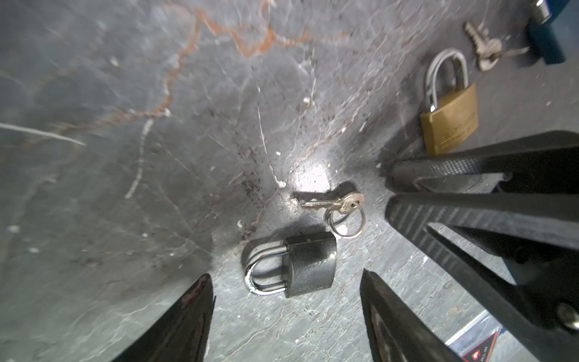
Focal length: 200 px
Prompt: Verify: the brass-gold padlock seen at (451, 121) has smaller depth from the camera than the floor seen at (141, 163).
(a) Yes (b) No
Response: (b) No

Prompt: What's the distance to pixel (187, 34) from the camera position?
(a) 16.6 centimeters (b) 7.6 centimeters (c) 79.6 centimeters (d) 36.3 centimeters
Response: (b) 7.6 centimeters

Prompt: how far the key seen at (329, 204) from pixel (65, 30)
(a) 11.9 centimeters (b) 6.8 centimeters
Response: (a) 11.9 centimeters

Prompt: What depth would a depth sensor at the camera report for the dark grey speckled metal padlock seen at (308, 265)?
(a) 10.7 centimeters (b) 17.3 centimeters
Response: (a) 10.7 centimeters

